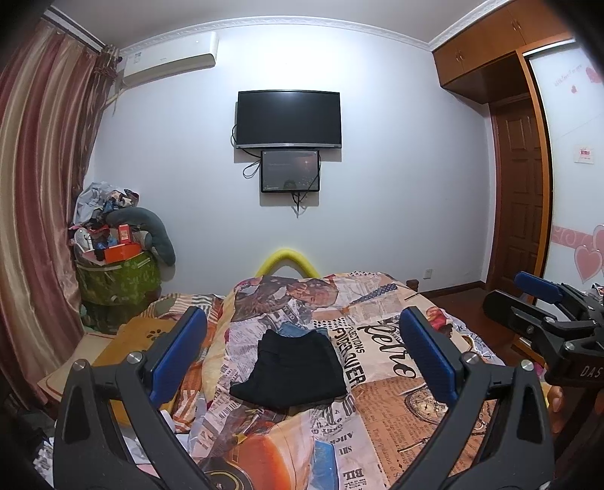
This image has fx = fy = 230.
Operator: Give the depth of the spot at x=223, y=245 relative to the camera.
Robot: 159.5 centimeters from the camera.
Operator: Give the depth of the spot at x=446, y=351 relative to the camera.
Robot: 9.3 centimeters from the camera.
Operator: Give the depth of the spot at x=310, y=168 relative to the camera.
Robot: 148.9 centimeters from the camera.
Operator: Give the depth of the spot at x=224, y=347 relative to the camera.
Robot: 64.1 centimeters from the camera.
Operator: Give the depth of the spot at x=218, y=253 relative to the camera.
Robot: 160.1 centimeters from the camera.
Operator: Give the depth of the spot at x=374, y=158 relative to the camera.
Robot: 160.2 centimeters from the camera.
